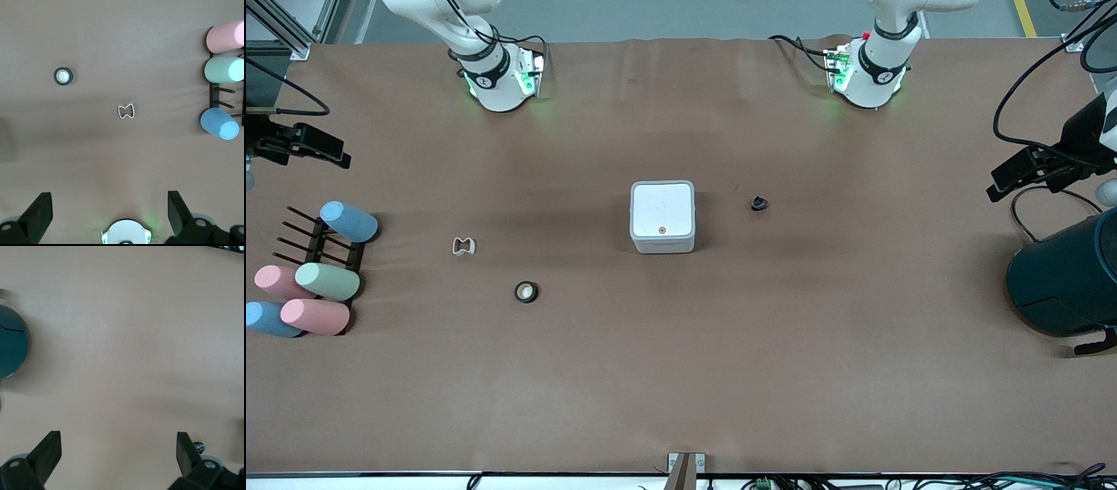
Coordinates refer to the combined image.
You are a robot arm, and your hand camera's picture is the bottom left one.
Pixel (110, 302) appears at a camera distance of 0.605 m.
The 3D distance between pixel (165, 316) and pixel (168, 314) comes to 0.010 m.
The distance between the lens and pixel (101, 404) is 0.638 m.
Seen from the camera, pixel (165, 316) lies at a depth of 0.607 m.
The camera's distance to pixel (156, 310) comes out to 0.605 m.
The z-distance from the camera to pixel (168, 314) is 0.606 m.
